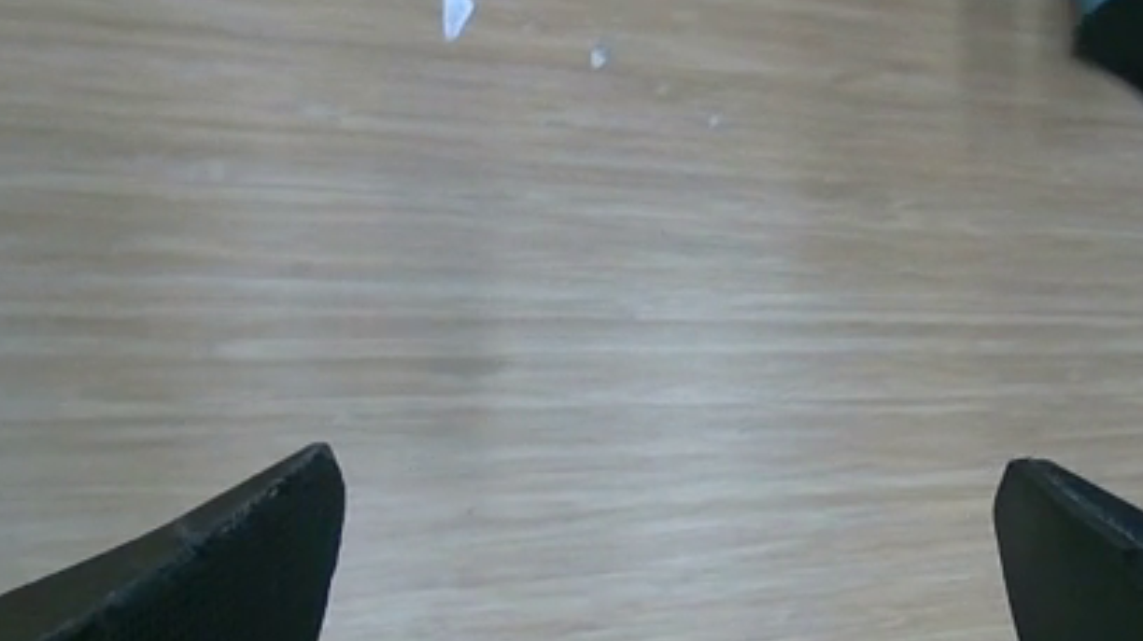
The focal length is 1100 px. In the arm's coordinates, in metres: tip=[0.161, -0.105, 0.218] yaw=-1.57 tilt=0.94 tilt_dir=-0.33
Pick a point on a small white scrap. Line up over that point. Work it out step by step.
Small white scrap: at (460, 4)
Where the gripper would land: (413, 398)
Gap right in the image ≈ 0.014 m
Gap up in the image ≈ 0.120 m
Image right, in the arm's axes = (cos(yaw), sin(yaw)) = (cos(-1.57), sin(-1.57)) = (0.001, -1.000)
Image up, in the arm's axes = (-sin(yaw), cos(yaw)) = (1.000, 0.001)
Move = gap right × image right + gap up × image up = 0.014 × (0.001, -1.000) + 0.120 × (1.000, 0.001) = (0.120, -0.014) m
Goal = tip + move = (0.161, -0.105) + (0.120, -0.014) = (0.281, -0.119) m
Distance to move = √(0.120² + (-0.014)²) = 0.121 m
Lined up before moving (within 0.02 m)? 0.121 ≥ 0.02, so no
